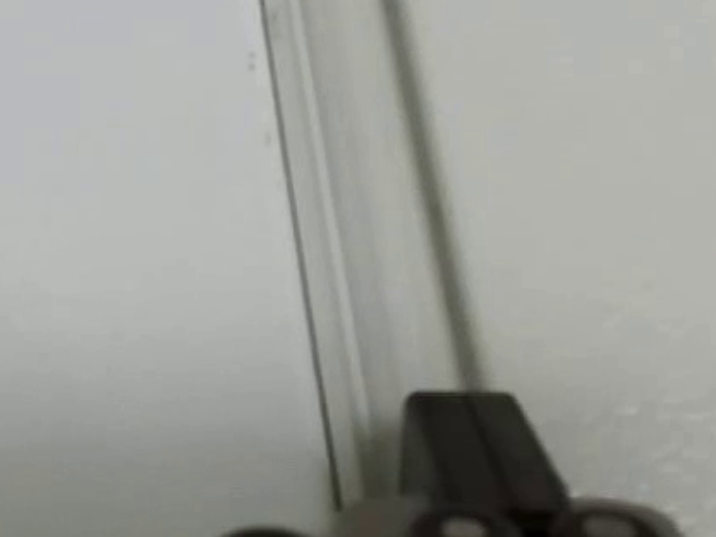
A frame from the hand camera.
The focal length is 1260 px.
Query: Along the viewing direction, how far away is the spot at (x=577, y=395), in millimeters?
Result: 177
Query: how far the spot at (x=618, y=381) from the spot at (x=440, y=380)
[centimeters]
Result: 2.4
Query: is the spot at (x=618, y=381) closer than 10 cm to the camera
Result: nope
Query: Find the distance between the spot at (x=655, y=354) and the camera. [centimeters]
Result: 18.0
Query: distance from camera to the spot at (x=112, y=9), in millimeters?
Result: 211
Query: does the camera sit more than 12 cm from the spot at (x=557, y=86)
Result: yep
